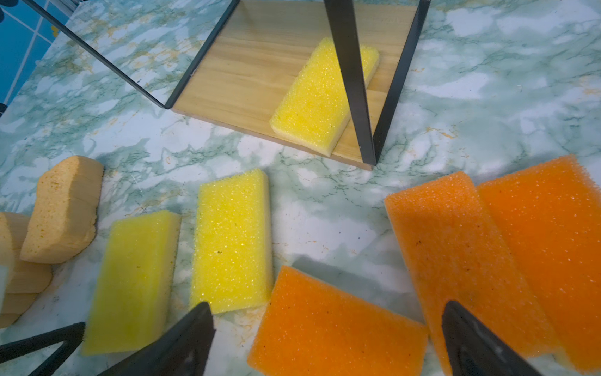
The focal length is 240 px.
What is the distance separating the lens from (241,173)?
274mm

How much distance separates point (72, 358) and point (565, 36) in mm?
567

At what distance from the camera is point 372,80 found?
0.789ft

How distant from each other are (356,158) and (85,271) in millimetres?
327

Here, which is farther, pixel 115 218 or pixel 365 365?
pixel 115 218

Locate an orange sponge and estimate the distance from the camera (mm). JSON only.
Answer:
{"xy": [335, 332], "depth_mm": 172}

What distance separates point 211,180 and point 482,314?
273 mm

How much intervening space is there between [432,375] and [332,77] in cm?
24.5

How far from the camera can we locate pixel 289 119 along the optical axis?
9.23 inches

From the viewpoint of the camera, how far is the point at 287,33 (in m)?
0.311

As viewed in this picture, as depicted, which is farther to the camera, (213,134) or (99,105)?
(99,105)

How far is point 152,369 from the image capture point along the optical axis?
7.3cm

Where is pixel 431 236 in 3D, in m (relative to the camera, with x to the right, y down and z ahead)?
(0.097, 0.033, 0.166)

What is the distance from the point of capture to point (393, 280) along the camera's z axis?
7.29 inches

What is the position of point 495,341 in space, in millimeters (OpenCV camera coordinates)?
(58, 43, 65)

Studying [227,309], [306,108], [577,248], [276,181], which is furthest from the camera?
[276,181]

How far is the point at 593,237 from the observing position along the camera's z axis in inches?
5.20

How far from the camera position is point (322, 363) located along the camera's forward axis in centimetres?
16.9
